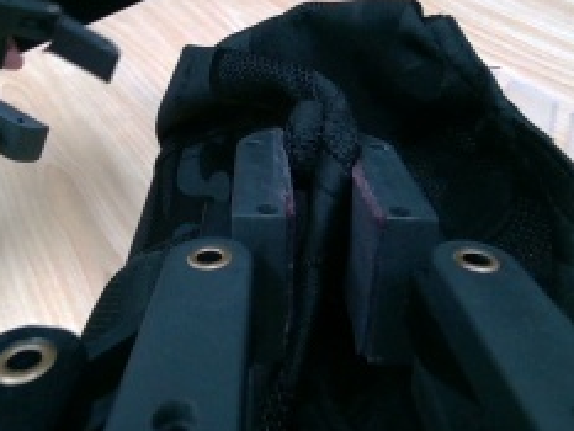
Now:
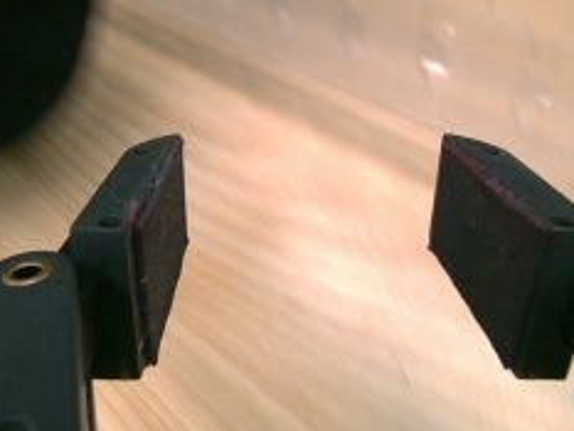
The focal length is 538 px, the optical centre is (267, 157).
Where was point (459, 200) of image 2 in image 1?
on the gripper
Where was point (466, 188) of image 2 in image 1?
on the gripper
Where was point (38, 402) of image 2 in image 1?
on the gripper
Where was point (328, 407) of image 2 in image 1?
out of view
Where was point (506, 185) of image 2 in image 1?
on the gripper
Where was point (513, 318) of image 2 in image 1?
on the gripper
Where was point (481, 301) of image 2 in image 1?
on the gripper
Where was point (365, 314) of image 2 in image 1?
out of view
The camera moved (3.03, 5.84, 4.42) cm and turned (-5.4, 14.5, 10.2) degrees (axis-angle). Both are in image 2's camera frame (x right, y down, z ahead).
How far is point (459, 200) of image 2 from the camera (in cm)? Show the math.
In image 1: it moves with the camera, so can't triangulate
Estimated depth: about 9.7 cm
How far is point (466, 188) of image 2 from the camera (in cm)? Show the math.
In image 1: it moves with the camera, so can't triangulate
Estimated depth: about 9.4 cm
